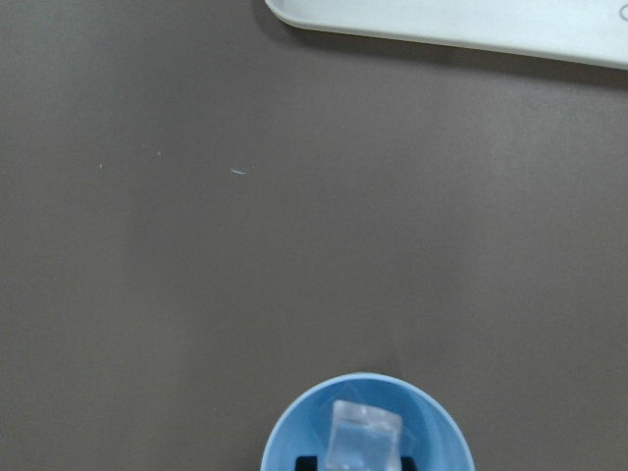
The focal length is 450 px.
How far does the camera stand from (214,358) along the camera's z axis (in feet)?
0.837

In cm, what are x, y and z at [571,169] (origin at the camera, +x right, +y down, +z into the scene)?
(14.4, -3.6, 25.4)

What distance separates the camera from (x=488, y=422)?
0.774 feet

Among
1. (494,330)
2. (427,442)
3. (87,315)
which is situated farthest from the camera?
(87,315)

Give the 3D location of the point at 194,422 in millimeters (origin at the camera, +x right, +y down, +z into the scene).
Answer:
(-66, 104, 250)

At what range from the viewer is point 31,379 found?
263mm

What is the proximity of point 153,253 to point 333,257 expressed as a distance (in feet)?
0.350

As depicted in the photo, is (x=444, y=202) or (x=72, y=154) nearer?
(x=444, y=202)

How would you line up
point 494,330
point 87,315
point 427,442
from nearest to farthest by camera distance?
point 427,442 → point 494,330 → point 87,315

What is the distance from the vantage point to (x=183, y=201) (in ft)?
0.896

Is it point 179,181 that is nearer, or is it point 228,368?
point 228,368

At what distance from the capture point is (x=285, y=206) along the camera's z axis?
0.267 meters

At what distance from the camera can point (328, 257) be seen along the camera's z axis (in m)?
0.259

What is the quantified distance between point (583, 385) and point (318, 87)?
8.70 inches

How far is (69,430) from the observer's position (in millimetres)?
256

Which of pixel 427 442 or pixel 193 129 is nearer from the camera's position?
pixel 427 442

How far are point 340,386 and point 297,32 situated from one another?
8.54 inches

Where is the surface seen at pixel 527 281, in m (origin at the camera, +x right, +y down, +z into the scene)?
(0.115, 0.026, 0.246)

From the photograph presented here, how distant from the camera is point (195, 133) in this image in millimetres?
280

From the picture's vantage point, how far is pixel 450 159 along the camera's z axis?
26.2 centimetres

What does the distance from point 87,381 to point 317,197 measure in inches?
6.65

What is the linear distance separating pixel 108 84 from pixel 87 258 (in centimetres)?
11.3

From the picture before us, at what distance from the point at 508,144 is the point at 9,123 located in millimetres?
312
